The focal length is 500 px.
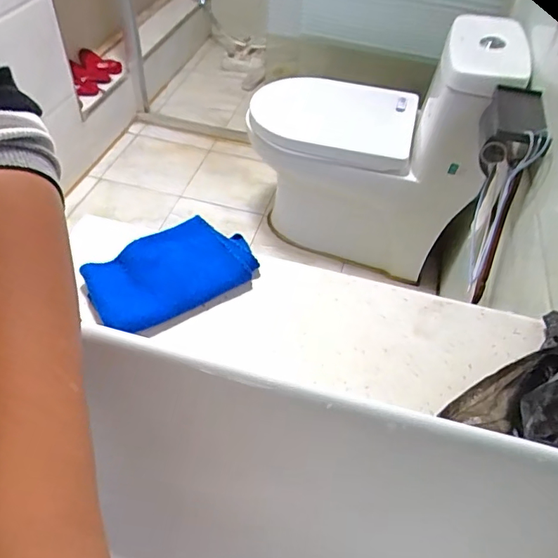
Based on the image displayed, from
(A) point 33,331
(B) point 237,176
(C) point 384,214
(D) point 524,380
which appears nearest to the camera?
(A) point 33,331

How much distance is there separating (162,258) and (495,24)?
3.764 ft

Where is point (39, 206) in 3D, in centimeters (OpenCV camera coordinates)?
(-10.7, -3.2, 22.2)

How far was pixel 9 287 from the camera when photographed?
0.205m

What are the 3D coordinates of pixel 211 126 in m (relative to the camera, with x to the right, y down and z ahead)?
(-0.263, -0.597, 1.957)

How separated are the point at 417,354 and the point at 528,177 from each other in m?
0.629

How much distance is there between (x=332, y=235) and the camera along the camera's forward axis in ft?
5.800

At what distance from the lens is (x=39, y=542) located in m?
0.177

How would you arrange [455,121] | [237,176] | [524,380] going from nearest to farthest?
[524,380] < [455,121] < [237,176]

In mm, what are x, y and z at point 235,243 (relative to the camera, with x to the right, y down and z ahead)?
(-43, -35, 491)

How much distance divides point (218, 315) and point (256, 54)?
6.484 feet

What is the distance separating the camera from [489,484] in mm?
255

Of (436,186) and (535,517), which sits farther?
(436,186)

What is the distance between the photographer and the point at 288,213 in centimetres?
176.7

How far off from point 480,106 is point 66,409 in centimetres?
111.5

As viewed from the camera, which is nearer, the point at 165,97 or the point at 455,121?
the point at 455,121

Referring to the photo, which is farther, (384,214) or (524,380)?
(384,214)

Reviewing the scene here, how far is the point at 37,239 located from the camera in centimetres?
21.6

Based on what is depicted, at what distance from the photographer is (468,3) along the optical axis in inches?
60.65

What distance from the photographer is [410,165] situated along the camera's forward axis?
1.284 m

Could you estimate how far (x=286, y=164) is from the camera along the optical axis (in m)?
1.323

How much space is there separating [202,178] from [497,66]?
3.119 ft

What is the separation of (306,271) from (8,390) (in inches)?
13.09
